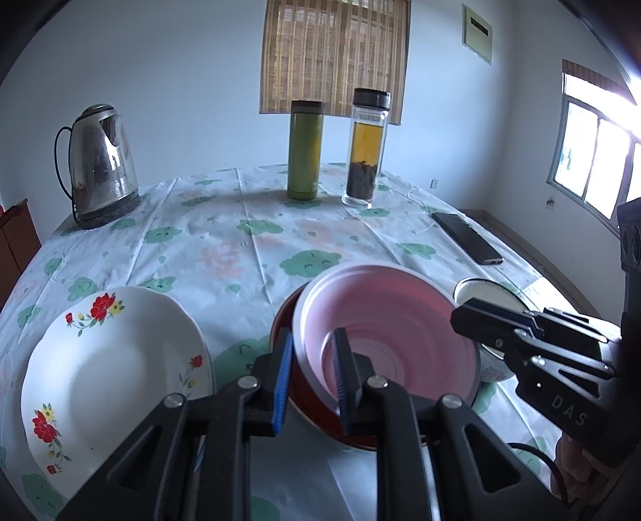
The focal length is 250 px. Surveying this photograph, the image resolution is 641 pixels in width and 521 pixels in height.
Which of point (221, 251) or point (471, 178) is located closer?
point (221, 251)

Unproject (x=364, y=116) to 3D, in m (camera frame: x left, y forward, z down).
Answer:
(-0.085, 0.340, -0.262)

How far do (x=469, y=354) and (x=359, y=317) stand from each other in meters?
0.08

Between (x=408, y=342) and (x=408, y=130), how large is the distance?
7.280 feet

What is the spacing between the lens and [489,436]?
0.148 feet

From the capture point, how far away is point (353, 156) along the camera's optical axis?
1.282 feet

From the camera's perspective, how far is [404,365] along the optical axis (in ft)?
0.53

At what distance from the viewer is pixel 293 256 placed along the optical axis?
0.29 metres

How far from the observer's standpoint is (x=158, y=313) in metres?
0.16

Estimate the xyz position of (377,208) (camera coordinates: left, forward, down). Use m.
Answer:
(-0.120, 0.437, -0.123)

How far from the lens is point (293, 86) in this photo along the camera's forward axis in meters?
1.35

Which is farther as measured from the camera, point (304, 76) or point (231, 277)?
point (304, 76)

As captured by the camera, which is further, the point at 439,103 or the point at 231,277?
the point at 439,103

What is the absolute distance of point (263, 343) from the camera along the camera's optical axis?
190 millimetres

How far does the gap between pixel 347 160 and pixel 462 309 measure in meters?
0.36

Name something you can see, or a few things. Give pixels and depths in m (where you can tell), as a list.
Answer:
- steel kettle (100, 160)
- green flask (305, 152): 0.390 m
- pink bowl (385, 321): 0.171 m
- white enamel bowl (481, 293): 0.204 m
- red bowl (321, 417): 0.097 m
- white floral plate (112, 361): 0.136 m

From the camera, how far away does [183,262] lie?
266mm

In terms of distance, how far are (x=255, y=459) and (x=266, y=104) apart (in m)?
1.82
